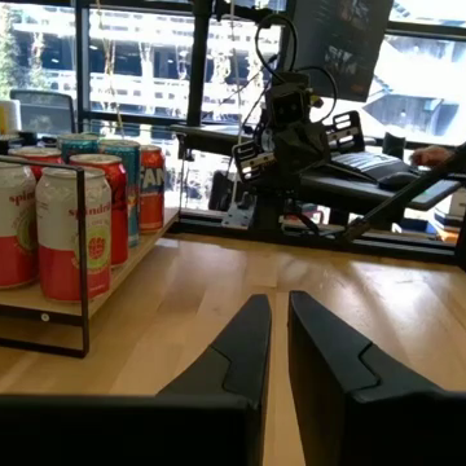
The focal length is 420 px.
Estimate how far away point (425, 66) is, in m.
3.30
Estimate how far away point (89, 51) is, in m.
3.20
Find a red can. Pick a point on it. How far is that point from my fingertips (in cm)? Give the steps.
Where the fingertips would meet: at (269, 310), depth ≈ 11.0 cm
Red can: at (153, 162), depth ≈ 57.5 cm
Ahead = object depth - fingertip depth = 57.5 - 11.0 = 46.5 cm
Right of the fingertips ≈ -11.6 cm
Down from the fingertips ≈ -12.2 cm
Total distance = √(ahead² + right² + down²) = √(46.5² + (-11.6)² + (-12.2)²) = 49.5 cm
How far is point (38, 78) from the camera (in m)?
3.17
